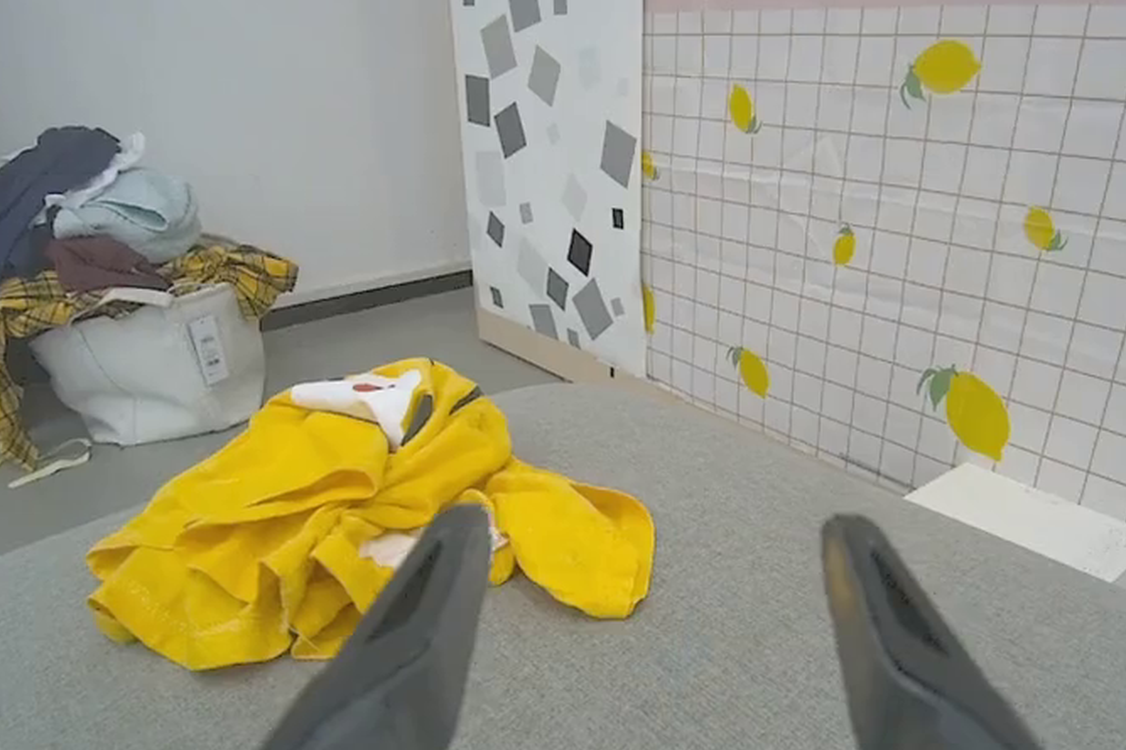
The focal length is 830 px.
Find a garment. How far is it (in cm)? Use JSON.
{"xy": [304, 527], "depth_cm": 33.5}
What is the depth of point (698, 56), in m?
1.066
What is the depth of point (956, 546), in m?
0.414
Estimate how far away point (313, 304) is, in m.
1.862
